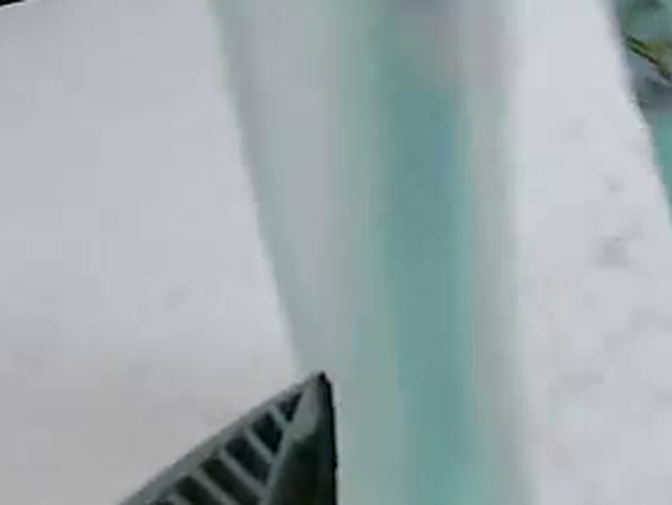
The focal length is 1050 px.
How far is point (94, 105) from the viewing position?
445 mm

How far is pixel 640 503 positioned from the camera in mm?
283

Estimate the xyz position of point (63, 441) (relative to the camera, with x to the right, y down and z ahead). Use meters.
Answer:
(-0.081, 0.056, 0.322)

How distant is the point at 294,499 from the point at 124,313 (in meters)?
0.25

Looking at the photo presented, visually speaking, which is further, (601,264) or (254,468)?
(601,264)

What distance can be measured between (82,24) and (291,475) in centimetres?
41.3

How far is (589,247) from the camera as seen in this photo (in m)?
0.35

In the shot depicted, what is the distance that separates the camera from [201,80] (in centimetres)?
45.0

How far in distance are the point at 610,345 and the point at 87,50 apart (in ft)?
0.91

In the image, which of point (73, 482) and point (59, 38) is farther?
point (59, 38)

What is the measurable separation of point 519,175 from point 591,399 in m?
0.10

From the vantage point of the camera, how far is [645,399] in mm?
308

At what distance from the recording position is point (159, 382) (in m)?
0.33

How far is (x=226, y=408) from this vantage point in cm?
32.4

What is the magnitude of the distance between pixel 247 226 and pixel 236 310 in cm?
4.1

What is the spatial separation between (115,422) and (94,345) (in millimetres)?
34

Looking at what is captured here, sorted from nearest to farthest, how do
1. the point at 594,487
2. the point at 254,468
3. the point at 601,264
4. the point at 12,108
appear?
1. the point at 254,468
2. the point at 594,487
3. the point at 601,264
4. the point at 12,108

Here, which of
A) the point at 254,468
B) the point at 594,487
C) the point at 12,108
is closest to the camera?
the point at 254,468

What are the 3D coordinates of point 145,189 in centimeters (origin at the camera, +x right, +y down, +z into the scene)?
(-7.2, -2.4, 40.2)

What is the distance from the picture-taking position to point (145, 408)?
1.075 ft

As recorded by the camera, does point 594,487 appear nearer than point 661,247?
Yes

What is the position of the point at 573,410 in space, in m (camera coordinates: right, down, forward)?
(0.070, 0.046, 0.308)

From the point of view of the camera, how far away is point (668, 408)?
306 millimetres
